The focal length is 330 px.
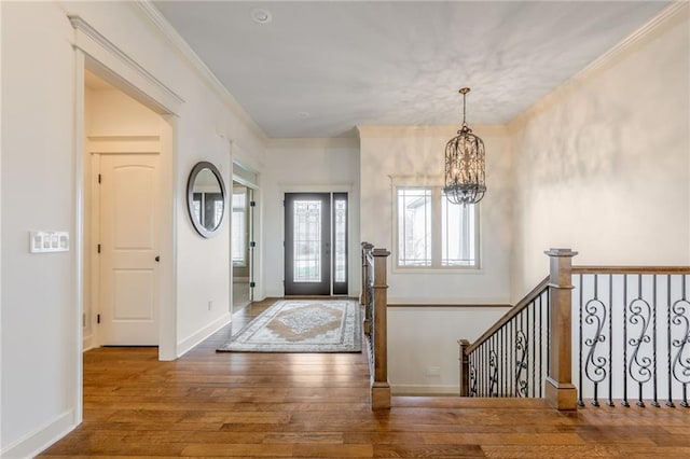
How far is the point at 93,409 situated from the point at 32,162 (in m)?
1.66

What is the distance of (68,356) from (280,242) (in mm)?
4451

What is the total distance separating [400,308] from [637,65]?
4249mm

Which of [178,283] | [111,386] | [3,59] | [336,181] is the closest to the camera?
[3,59]

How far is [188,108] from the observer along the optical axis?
339 cm

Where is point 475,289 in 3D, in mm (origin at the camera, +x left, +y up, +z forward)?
(-2261, -1033, 5723)

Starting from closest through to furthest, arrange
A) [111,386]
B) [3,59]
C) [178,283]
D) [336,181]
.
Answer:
1. [3,59]
2. [111,386]
3. [178,283]
4. [336,181]

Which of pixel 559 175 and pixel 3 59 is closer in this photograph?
pixel 3 59

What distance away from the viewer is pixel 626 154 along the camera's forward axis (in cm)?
322

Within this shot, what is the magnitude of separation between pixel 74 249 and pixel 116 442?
1171 millimetres

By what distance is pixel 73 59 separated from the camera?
6.68 feet

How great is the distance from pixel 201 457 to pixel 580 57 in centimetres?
470

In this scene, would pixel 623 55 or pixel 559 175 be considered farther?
pixel 559 175

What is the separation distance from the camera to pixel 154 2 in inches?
102

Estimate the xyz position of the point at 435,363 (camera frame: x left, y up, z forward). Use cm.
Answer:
(-152, -226, 559)

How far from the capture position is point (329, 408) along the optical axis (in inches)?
89.1

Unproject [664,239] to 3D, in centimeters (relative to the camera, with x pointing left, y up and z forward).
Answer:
(-272, -9, 282)

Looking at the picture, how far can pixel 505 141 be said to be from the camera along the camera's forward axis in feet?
18.8

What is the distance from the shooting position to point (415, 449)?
6.04 feet

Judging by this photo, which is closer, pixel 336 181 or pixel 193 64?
pixel 193 64

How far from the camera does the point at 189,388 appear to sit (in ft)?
8.47

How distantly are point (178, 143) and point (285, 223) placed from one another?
3.34 meters

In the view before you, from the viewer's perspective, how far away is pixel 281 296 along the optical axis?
6.34 meters
